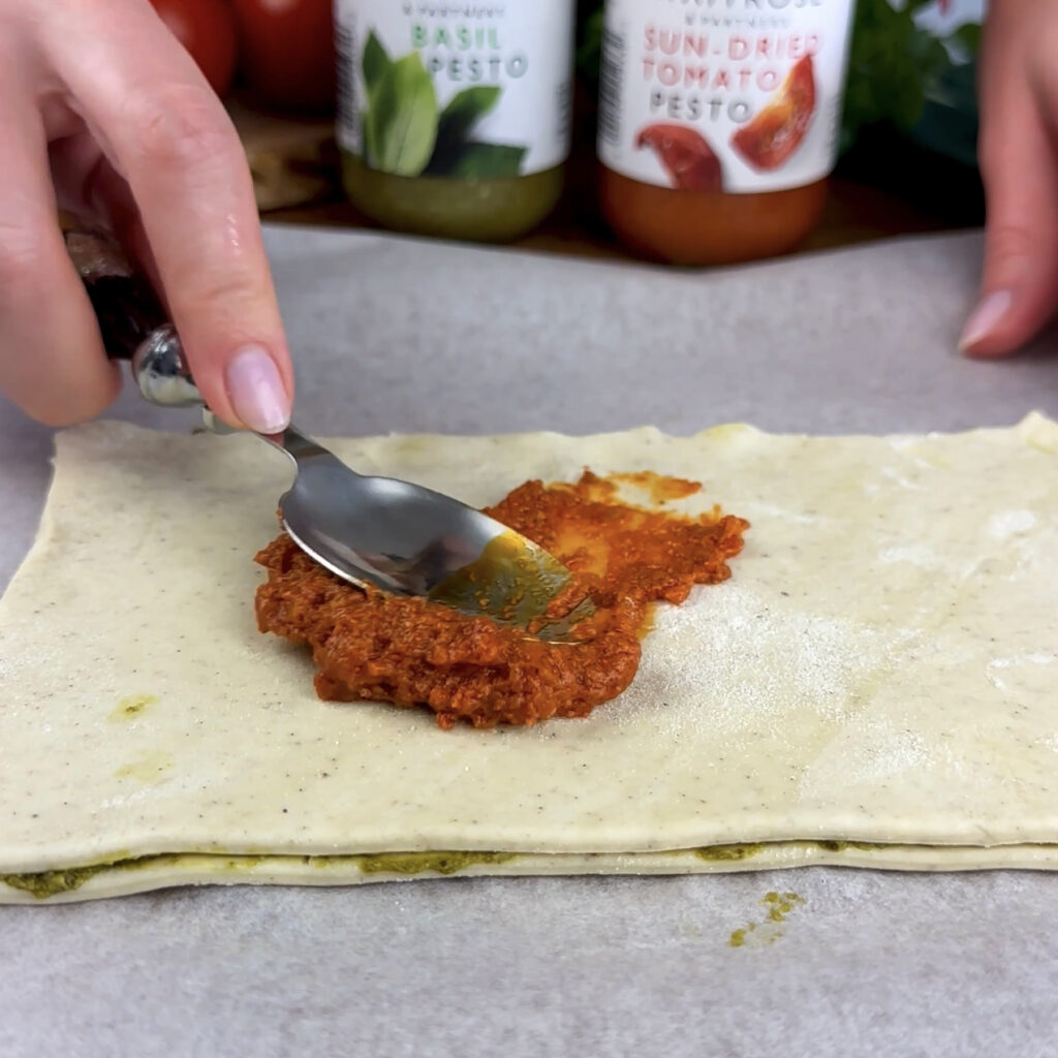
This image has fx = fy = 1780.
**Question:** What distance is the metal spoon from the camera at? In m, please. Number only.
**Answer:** 0.340

